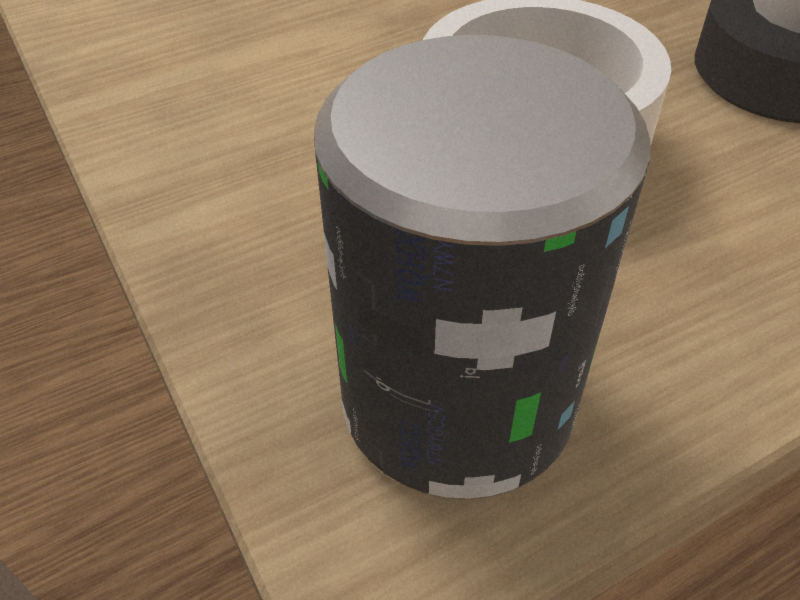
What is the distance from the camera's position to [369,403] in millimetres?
207

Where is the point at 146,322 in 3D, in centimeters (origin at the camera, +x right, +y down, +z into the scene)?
(-9.0, 0.8, 27.5)

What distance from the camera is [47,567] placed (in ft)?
3.88

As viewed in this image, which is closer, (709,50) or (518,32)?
(518,32)

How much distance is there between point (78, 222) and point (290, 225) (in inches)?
61.35

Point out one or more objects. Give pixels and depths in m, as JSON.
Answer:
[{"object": "can", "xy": [472, 252], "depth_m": 0.150}]

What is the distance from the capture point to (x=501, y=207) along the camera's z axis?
0.487ft

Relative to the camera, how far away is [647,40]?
0.31 meters

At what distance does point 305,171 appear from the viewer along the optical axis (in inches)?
13.04

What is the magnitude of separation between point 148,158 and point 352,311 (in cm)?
19.3

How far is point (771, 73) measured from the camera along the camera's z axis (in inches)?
13.28

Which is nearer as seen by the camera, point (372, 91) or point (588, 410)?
point (372, 91)

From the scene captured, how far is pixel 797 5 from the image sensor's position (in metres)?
0.33

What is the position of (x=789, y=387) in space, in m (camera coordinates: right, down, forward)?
(0.127, 0.029, 0.254)

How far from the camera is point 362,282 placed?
0.564 ft

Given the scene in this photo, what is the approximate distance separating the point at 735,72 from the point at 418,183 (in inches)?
10.15

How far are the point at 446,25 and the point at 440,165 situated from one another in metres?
0.18

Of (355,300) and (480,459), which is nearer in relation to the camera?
(355,300)
